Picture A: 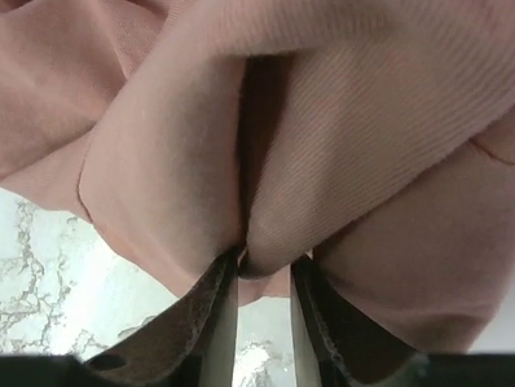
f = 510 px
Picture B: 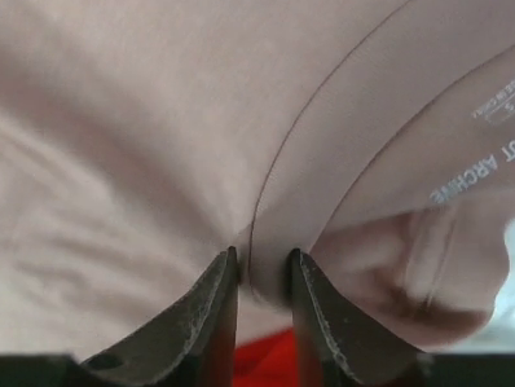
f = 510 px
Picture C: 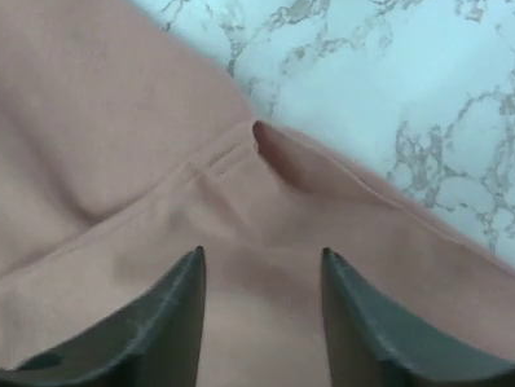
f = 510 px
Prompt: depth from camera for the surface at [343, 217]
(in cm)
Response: ~19.4 centimetres

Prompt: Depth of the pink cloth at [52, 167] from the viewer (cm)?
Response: ~19.0 centimetres

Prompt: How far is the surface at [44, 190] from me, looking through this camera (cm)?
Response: ~19.0 centimetres

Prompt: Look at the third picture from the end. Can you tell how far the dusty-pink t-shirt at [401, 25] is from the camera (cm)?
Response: ~7.5 centimetres

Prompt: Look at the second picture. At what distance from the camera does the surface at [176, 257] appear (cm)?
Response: ~17.8 centimetres

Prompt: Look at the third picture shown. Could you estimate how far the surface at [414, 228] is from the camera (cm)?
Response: ~19.2 centimetres

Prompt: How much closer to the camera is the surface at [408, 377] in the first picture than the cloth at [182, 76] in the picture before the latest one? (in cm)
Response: 9.5 centimetres

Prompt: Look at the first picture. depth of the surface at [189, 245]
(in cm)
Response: ~13.5 centimetres

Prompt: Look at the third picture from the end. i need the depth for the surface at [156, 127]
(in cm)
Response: ~10.5 centimetres

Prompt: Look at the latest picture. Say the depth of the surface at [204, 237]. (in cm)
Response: ~19.0 centimetres

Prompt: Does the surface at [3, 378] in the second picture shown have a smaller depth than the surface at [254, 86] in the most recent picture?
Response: yes

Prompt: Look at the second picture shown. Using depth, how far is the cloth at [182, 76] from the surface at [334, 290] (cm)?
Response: ~6.8 centimetres

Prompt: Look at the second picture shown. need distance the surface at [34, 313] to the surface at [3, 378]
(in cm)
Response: ~19.9 centimetres

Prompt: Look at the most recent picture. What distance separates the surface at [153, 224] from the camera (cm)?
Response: ~18.9 centimetres

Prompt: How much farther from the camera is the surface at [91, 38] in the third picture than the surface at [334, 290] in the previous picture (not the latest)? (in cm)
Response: 7.7 centimetres

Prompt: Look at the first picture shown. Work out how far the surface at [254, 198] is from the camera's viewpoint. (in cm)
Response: ~12.3 centimetres

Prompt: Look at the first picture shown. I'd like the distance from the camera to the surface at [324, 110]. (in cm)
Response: ~9.5 centimetres

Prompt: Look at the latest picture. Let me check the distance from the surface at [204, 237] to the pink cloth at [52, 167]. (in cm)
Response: ~6.2 centimetres

